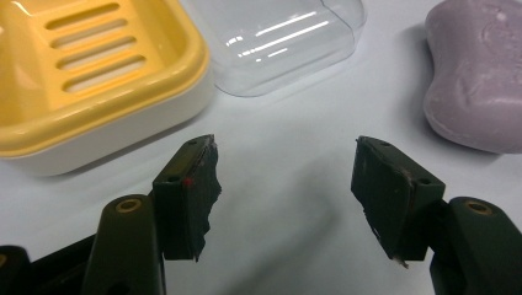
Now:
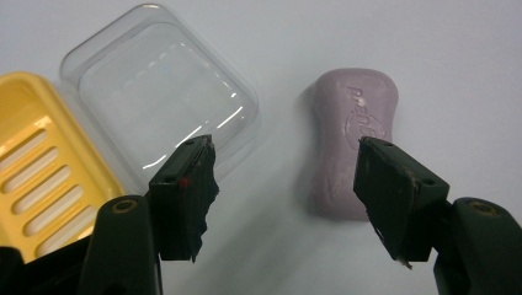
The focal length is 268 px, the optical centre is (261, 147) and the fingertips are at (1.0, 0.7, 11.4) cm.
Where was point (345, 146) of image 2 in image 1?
[483, 52]
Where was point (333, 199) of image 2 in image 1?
[469, 102]
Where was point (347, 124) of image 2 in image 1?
[485, 33]
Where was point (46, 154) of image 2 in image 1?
[113, 22]
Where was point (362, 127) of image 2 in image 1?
[504, 38]
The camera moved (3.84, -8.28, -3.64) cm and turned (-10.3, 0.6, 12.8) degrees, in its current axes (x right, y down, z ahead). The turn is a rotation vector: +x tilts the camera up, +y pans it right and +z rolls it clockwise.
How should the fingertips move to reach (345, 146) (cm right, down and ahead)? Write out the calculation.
In image 1: (483, 52)
Lens distortion: small
With the camera's turn undone = (483, 52) rotated by (10.3, -0.6, -12.8) degrees = (466, -58)
Disparity in y = -58 - 146 = -204 px
Pixels from centre = -58 - 147 = -205 px
Depth = (focal length * move down - pixels from centre * move ahead) / disparity = (268 * (-8.28) - (-205) * (-3.64)) / (-204) = (-2219.04 - 746.2) / (-204) = -2965.24 / (-204) = 14.5 cm
Right of the camera = (x - centre x) * depth / focal length = (345 - 261) * 14.5 / 268 = 4.5 cm
Down from the camera = (y - centre y) * depth / focal length = (146 - 147) * 14.5 / 268 = -0.1 cm
Offset = (right, down, depth) - fingertips = (4.5, -0.1, 14.5) - (1.0, 0.7, 11.4) = (3.5, -0.8, 3.1) cm
Between the fingers? no
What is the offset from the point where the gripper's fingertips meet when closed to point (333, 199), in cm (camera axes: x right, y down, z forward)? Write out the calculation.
In image 1: (469, 102)
Lens distortion: small
With the camera's turn undone = (469, 102) rotated by (10.3, -0.6, -12.8) degrees = (456, 3)
Disparity in y = 3 - 199 = -196 px
Pixels from centre = 3 - 147 = -144 px
Depth = (focal length * move down - pixels from centre * move ahead) / disparity = (268 * (-8.28) - (-144) * (-3.64)) / (-196) = (-2219.04 - 524.16) / (-196) = -2743.2 / (-196) = 14.0 cm
Right of the camera = (x - centre x) * depth / focal length = (333 - 261) * 14.0 / 268 = 3.8 cm
Down from the camera = (y - centre y) * depth / focal length = (199 - 147) * 14.0 / 268 = 2.7 cm
Offset = (right, down, depth) - fingertips = (3.8, 2.7, 14.0) - (1.0, 0.7, 11.4) = (2.8, 2.0, 2.6) cm
Between the fingers? no
